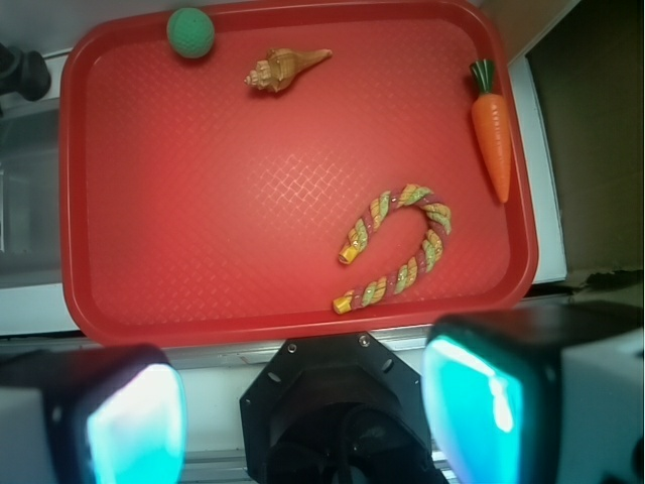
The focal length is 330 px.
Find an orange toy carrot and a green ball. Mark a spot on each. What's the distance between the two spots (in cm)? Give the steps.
Orange toy carrot: at (493, 136), depth: about 28.0 cm
Green ball: at (189, 33), depth: about 27.6 cm
Gap in the image plane: about 27.8 cm
Depth gap = 28.0 - 27.6 = 0.4 cm
Straight-line distance = sqrt(gap in the image plane^2 + depth gap^2) = sqrt(27.8^2 + 0.4^2) = 27.8 cm
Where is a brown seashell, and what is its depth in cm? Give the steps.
Location: (280, 69)
Opposite edges: (276, 49), (296, 77)
Apparent size = sqrt((296 - 276)^2 + (77 - 49)^2) = 34 px
Physical size: about 2.8 cm
Distance from the camera = focal length * physical size / apparent size = 330 * 2.8 / 34 = 27.2 cm
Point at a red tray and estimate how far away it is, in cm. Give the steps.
Location: (203, 202)
Opposite edges: (61, 190), (521, 144)
Apparent size = sqrt((521 - 61)^2 + (190 - 144)^2) = 462 px
Physical size: about 40.7 cm
Distance from the camera = focal length * physical size / apparent size = 330 * 40.7 / 462 = 29.1 cm
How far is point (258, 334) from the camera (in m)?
0.27
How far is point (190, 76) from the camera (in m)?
0.30
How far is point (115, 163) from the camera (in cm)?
29.3
